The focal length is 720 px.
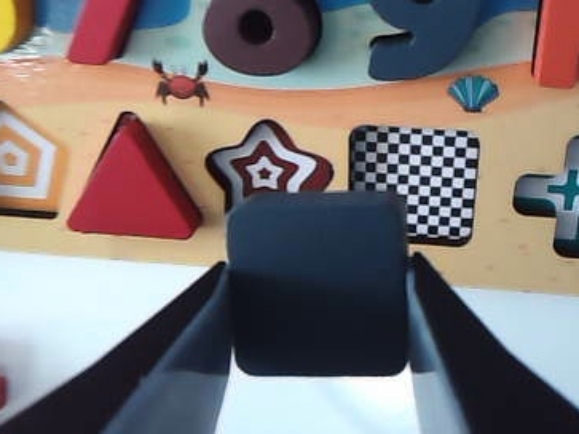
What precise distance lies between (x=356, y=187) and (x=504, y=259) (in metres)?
0.045

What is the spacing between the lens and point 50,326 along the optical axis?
0.227 metres

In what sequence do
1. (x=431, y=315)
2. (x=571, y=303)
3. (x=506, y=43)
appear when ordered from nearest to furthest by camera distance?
(x=431, y=315) → (x=506, y=43) → (x=571, y=303)

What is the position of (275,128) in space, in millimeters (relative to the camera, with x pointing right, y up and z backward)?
(-4, 24, -198)

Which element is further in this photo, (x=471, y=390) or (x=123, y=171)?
(x=123, y=171)

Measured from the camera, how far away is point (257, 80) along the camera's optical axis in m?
0.190

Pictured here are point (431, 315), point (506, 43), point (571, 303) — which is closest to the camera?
point (431, 315)

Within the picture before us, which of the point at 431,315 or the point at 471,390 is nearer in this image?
the point at 471,390

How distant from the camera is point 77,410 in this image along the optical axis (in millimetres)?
83

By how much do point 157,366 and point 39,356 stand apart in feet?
0.487

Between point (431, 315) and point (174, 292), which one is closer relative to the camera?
point (431, 315)

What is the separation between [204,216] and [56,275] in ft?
0.155

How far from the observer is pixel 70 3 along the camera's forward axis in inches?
7.54

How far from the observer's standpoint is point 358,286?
12.6 centimetres

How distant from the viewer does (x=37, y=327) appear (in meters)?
0.229

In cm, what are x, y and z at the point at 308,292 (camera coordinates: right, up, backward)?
(0.3, -1.3, -12.7)

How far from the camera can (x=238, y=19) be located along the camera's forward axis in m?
0.174

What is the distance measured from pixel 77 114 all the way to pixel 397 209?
0.115m

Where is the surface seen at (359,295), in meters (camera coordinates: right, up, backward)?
(0.012, -0.014, -0.126)

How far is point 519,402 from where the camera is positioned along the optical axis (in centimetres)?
7.8

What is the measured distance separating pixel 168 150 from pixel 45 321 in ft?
0.213

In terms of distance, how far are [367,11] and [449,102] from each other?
0.031 meters

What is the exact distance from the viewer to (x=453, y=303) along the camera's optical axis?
10.8cm
